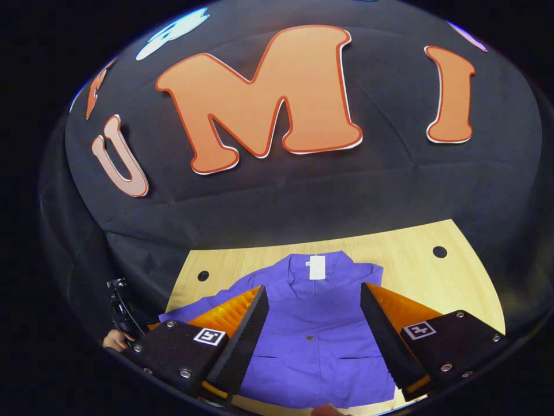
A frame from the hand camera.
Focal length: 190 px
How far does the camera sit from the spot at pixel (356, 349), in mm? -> Maybe 275 mm.
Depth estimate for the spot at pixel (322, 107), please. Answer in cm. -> Roughly 27.3 cm from the viewpoint.
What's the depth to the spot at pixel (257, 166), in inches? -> Its depth is about 15.2 in.
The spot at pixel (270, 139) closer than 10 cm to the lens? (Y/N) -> N.
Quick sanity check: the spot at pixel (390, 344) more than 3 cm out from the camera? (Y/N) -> Y.
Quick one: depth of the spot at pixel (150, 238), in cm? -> About 65.3 cm from the camera.
